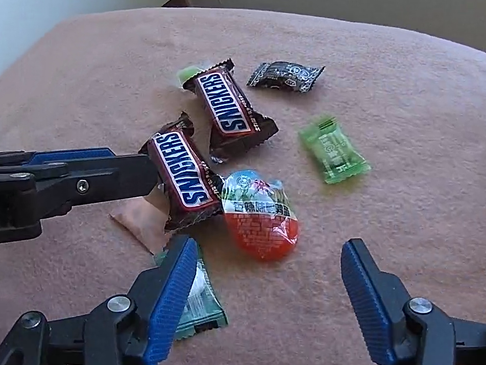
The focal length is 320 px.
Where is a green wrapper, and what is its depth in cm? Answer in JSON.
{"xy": [324, 139], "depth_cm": 17.7}
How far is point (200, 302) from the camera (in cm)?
13.0
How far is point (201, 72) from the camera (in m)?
0.212
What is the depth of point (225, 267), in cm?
14.5
